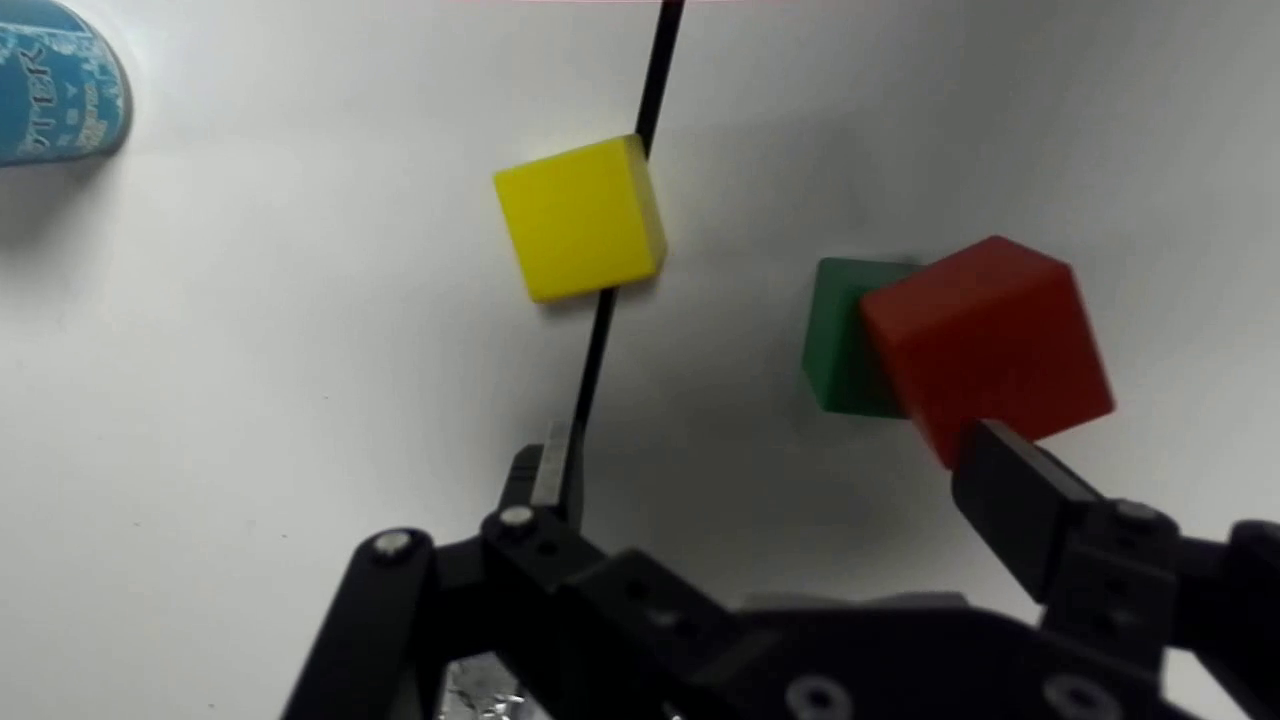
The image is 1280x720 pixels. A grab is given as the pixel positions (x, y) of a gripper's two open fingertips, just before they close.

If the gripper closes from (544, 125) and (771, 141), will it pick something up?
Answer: No

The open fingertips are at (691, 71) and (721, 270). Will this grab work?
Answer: No

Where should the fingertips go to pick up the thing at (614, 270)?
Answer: [[505, 234], [675, 189]]

